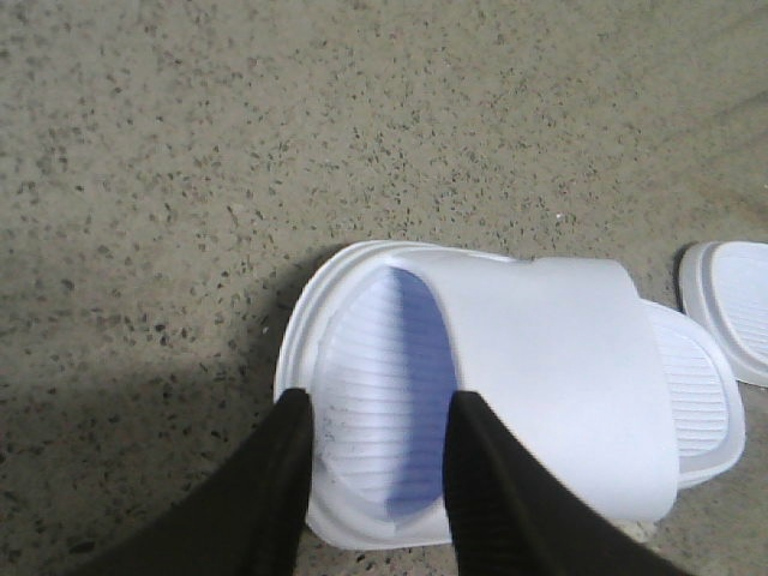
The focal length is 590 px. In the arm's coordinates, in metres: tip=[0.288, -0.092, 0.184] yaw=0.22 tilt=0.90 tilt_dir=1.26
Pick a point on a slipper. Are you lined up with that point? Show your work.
Slipper: pixel (401, 324)
Going straight down, the gripper lands at: (241, 452)
Offset right in the image ≈ 0.039 m
Offset up in the image ≈ 0.040 m
Image right, in the arm's axes = (cos(yaw), sin(yaw)) = (cos(0.22), sin(0.22)) = (0.976, 0.218)
Image up, in the arm's axes = (-sin(yaw), cos(yaw)) = (-0.218, 0.976)
Move = offset right × image right + offset up × image up = 0.039 × (0.976, 0.218) + 0.040 × (-0.218, 0.976) = (0.029, 0.048) m
New position = tip + move = (0.288, -0.092) + (0.029, 0.048) = (0.317, -0.044) m
Length of the move = √(0.029² + 0.048²) = 0.056 m
Lined up (within 0.02 m)? 0.056 ≥ 0.02, so no
